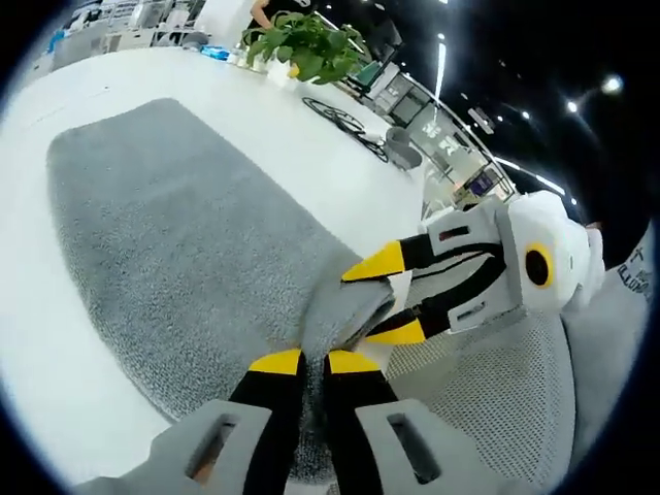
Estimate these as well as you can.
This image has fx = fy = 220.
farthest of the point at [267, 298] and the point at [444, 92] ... the point at [444, 92]
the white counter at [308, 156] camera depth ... 0.31 meters
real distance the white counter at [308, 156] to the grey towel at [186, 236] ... 0.25 meters
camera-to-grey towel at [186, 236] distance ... 0.12 meters
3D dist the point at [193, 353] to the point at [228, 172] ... 0.15 meters
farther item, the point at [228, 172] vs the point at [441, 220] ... the point at [228, 172]
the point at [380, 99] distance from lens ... 5.07 meters
